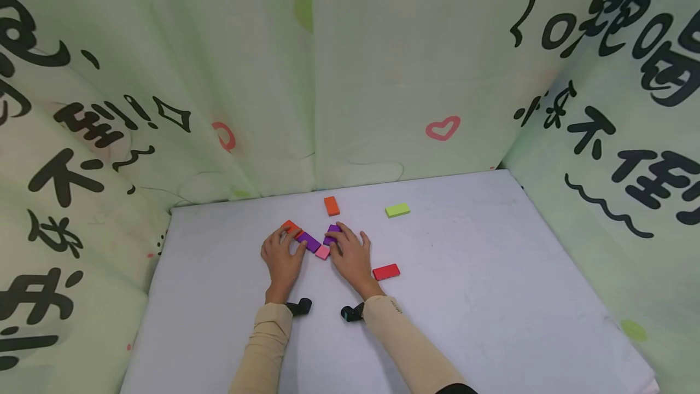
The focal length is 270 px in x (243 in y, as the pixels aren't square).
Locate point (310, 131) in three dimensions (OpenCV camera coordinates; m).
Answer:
(-0.068, -0.161, 0.597)

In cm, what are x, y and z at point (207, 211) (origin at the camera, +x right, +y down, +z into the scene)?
(-37.1, 4.5, 74.2)

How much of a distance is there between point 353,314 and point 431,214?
1.162 ft

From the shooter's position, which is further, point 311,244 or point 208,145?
point 311,244

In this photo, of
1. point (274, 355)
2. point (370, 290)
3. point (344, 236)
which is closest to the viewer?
point (274, 355)

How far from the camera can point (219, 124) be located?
567 mm

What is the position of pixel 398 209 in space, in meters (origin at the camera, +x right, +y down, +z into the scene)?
(0.156, 0.038, 0.714)

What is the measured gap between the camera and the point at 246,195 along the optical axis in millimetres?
746

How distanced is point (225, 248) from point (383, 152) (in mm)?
482

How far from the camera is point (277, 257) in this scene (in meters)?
0.603

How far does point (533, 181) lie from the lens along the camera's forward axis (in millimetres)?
713

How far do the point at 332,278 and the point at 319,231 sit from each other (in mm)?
135

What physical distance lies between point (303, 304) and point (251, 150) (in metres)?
0.403

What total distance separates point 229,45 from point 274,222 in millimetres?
445

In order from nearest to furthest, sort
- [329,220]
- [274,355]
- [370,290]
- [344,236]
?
[274,355] < [370,290] < [344,236] < [329,220]

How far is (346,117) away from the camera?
0.584 metres

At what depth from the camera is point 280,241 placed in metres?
0.638

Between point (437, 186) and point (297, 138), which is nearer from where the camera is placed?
point (297, 138)

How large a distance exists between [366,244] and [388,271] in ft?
0.292

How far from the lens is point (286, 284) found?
1.856 feet

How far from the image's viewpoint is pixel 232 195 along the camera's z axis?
29.13 inches

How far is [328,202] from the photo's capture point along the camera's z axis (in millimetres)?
743

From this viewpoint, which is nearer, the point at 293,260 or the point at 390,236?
the point at 293,260
